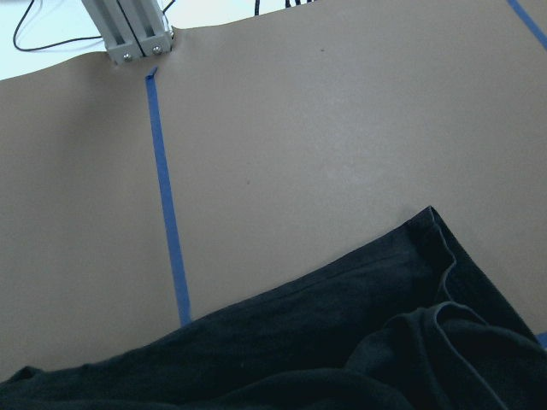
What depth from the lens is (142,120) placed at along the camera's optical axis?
398mm

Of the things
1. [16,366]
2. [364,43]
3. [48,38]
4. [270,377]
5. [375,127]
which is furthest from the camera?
[48,38]

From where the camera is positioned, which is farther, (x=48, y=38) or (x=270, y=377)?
(x=48, y=38)

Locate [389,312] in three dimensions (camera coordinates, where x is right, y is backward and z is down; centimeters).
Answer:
(8.4, -29.0, 8.0)

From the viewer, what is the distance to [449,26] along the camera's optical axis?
41.9 cm

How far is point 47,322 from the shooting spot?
312 mm

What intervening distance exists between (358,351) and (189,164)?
0.716 feet

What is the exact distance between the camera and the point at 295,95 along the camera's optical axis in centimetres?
39.6

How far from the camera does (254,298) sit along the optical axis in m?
0.304

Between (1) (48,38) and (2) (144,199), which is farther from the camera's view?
(1) (48,38)

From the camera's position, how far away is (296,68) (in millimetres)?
412

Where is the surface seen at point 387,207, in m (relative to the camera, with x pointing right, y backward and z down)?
(0.095, -0.331, 0.004)

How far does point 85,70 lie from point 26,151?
11.1 cm

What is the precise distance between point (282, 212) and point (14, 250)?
23.6 centimetres

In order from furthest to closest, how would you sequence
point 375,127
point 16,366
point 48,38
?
1. point 48,38
2. point 375,127
3. point 16,366

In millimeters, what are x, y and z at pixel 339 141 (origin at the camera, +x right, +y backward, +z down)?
(60, -366, -58)

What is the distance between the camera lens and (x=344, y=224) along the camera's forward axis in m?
0.328

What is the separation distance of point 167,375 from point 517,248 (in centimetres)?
27.8

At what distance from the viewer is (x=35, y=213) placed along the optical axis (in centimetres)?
36.0

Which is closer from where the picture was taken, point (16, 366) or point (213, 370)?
point (213, 370)

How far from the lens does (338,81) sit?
0.399 meters

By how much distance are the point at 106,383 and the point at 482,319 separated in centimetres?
26.6

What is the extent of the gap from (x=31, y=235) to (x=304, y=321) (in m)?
0.252
